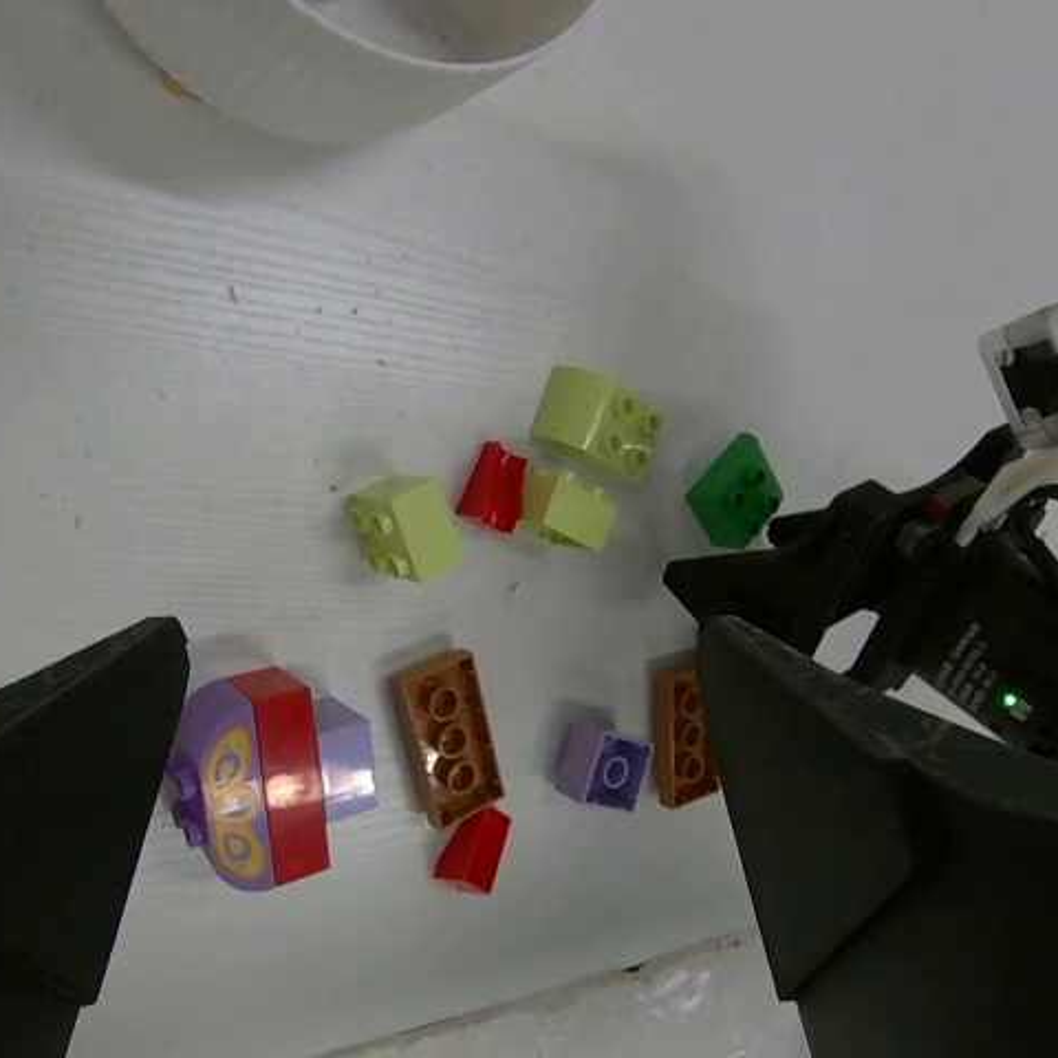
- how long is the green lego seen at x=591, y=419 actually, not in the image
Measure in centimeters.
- 5.0 cm
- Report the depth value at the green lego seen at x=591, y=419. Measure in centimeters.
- 34.2 cm
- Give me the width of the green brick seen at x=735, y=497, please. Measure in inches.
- 1.7 in
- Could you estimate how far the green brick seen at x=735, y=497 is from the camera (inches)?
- 15.5 in
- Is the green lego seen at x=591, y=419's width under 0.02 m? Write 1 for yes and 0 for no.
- 0
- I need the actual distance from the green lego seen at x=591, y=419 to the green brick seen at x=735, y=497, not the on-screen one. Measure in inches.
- 3.7 in
